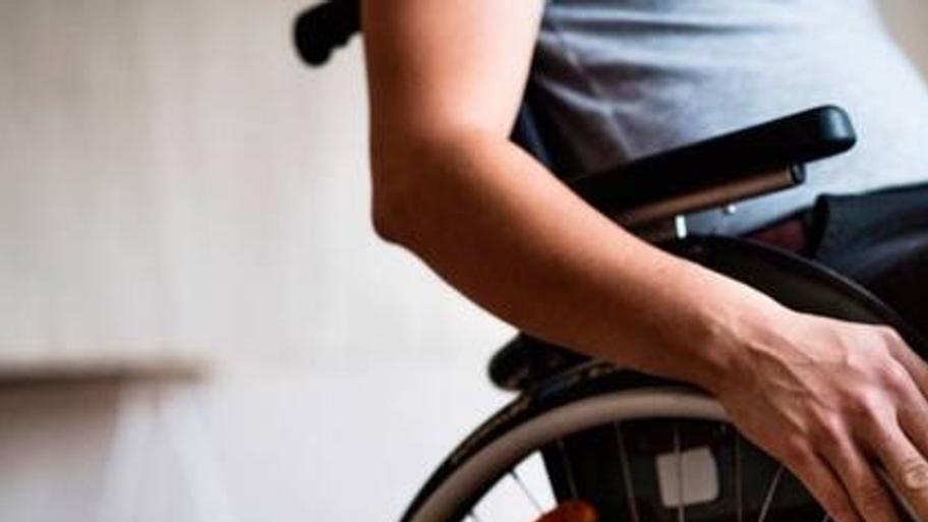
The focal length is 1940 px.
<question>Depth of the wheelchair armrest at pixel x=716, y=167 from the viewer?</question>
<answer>Approximately 47.3 in.</answer>
